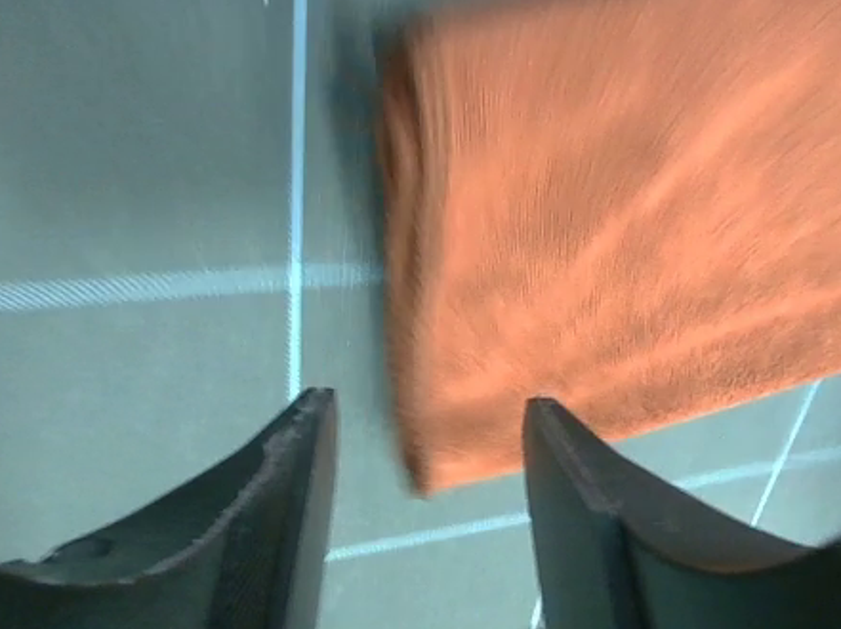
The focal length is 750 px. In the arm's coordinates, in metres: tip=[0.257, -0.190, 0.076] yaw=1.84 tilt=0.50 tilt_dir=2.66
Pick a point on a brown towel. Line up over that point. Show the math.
Brown towel: at (735, 182)
Going straight down, the gripper lands at: (350, 284)
Offset right in the image ≈ 0.113 m
Offset up in the image ≈ 0.018 m
Image right, in the arm's axes = (cos(yaw), sin(yaw)) = (cos(1.84), sin(1.84)) = (-0.266, 0.964)
Image up, in the arm's axes = (-sin(yaw), cos(yaw)) = (-0.964, -0.266)
Move = offset right · image right + offset up · image up = 0.113 · (-0.266, 0.964) + 0.018 · (-0.964, -0.266) = (-0.047, 0.104) m
Goal = tip + move = (0.257, -0.190) + (-0.047, 0.104) = (0.210, -0.086) m
Distance to move = √((-0.047)² + 0.104²) = 0.114 m
Lined up to begin with (within 0.02 m)? 0.114 ≥ 0.02, so no
